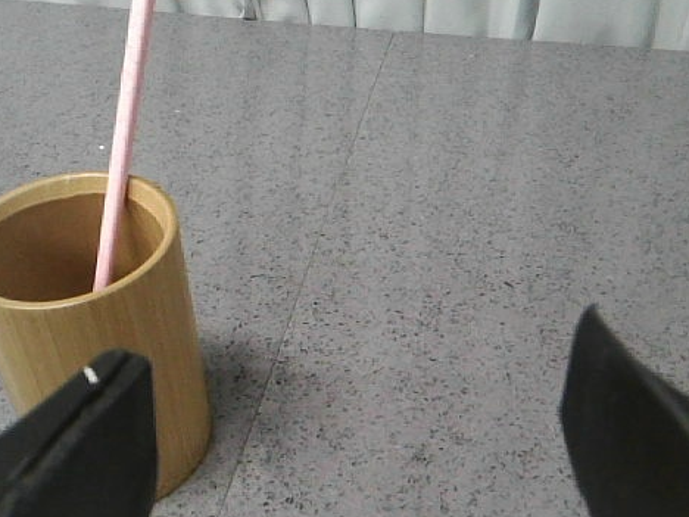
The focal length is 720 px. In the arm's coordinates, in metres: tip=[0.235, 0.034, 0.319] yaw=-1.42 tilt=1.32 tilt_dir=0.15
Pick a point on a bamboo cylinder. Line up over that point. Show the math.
Bamboo cylinder: pixel (25, 251)
Where the gripper would land: below the picture
Offset right in the picture ≈ -0.140 m
Offset up in the picture ≈ 0.165 m
Picture right, in the arm's axes = (cos(yaw), sin(yaw)) = (cos(-1.42), sin(-1.42)) = (0.150, -0.989)
Picture up, in the arm's axes = (-sin(yaw), cos(yaw)) = (0.989, 0.150)
Move = offset right × picture right + offset up × picture up = -0.140 × (0.150, -0.989) + 0.165 × (0.989, 0.150) = (0.142, 0.163) m
Target = tip + move = (0.235, 0.034) + (0.142, 0.163) = (0.377, 0.197) m
Distance to move = √(0.142² + 0.163²) = 0.216 m
Lined up already (within 0.02 m)? 0.216 ≥ 0.02, so no
